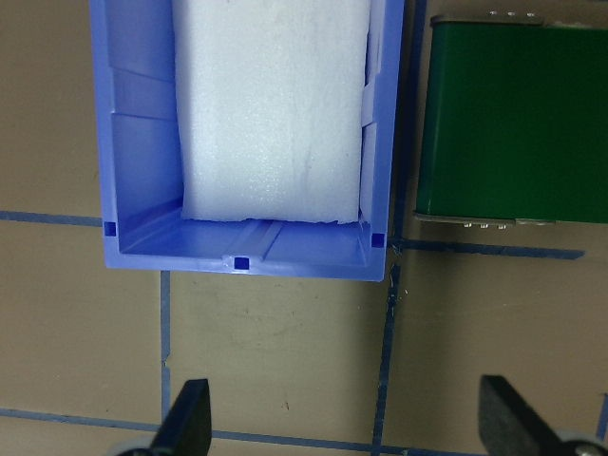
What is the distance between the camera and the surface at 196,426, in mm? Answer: 129 mm
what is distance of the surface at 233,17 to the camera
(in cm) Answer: 37.6 cm
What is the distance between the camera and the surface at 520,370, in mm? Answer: 463 mm
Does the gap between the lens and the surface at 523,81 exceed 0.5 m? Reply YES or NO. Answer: NO
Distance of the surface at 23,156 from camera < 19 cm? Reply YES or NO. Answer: NO
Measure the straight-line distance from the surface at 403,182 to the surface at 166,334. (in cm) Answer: 29.7 cm
